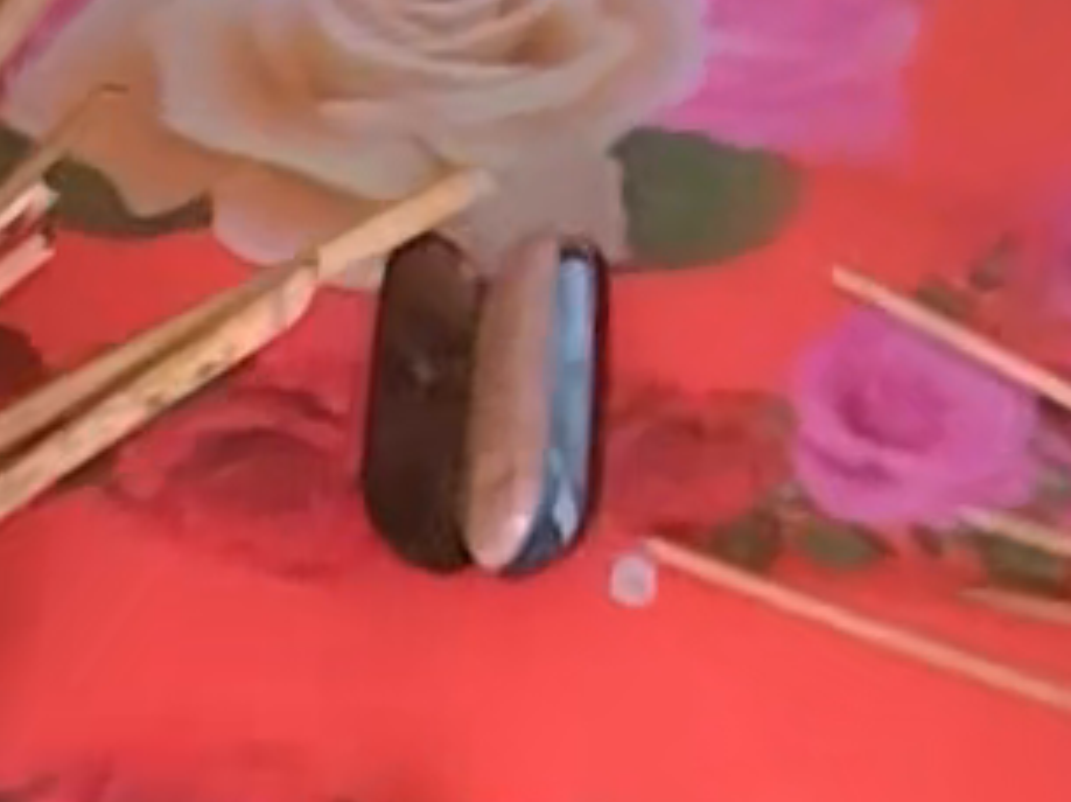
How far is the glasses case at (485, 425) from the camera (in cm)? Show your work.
Edges: (444, 236), (444, 575)
Real size ≈ 13.9 cm
Apparent size = 575 − 236 = 339 px
Focal length ≈ 2150 px
Distance from the camera = focal length × real size / apparent size = 2150 × 13.9 / 339 = 88.2 cm
